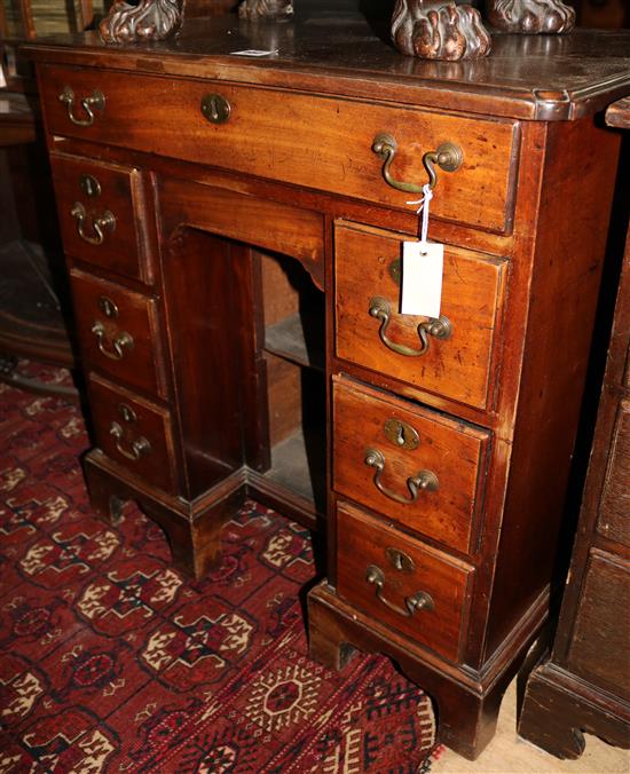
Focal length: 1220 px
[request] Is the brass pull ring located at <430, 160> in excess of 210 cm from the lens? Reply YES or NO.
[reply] NO
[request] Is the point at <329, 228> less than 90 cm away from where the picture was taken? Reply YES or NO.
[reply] NO
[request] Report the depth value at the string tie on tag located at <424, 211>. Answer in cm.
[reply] 124 cm
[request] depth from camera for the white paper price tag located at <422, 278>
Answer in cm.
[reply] 127 cm
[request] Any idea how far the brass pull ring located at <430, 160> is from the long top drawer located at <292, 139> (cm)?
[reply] 19 cm
